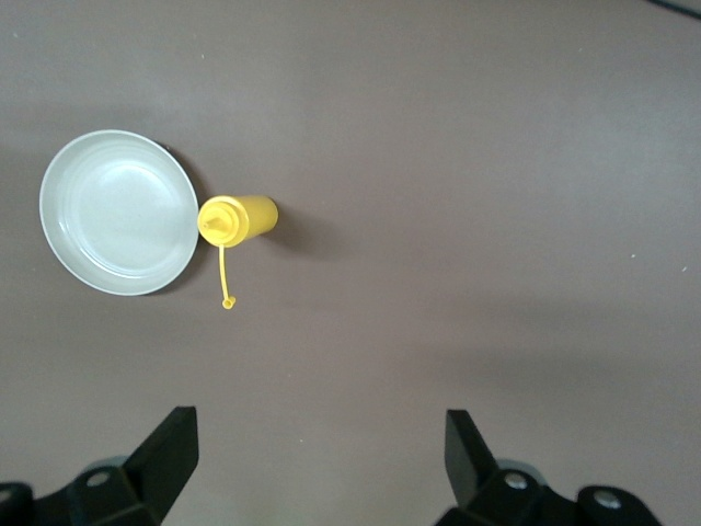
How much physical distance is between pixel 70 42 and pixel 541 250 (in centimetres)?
61.8

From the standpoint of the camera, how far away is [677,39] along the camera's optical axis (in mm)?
469

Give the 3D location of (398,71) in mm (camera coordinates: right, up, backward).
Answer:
(52, 223, -487)

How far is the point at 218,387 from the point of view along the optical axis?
569 millimetres

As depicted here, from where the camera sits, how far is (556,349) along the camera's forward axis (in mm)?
537

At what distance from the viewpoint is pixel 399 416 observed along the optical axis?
564 millimetres

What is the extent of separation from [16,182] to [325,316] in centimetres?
42.7

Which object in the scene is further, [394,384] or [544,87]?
[394,384]

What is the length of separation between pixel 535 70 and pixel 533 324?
0.994 ft

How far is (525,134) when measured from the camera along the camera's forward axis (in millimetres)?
493

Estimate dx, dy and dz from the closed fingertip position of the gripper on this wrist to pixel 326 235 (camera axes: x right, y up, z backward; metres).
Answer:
(-0.021, 0.096, -0.359)

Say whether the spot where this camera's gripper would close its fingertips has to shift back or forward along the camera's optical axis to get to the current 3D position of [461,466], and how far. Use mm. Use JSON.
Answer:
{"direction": "back", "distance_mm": 38}

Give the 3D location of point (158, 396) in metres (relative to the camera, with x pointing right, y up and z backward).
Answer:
(-0.266, -0.180, -0.576)

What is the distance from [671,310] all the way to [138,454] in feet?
2.000

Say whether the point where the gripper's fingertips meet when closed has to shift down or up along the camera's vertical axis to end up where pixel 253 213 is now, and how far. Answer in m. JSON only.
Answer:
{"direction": "up", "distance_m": 0.111}

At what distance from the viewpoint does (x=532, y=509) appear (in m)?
0.095

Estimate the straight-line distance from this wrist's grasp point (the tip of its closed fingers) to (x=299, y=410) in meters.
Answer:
0.432

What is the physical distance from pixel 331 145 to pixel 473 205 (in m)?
0.185

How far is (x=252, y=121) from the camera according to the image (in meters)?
0.505

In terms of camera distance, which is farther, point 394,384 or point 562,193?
point 394,384

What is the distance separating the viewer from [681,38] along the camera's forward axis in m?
0.469

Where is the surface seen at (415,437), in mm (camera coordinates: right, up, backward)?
(84, -233, -568)

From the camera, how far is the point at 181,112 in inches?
19.98

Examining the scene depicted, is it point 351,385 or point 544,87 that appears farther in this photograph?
point 351,385

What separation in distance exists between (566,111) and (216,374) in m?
0.545
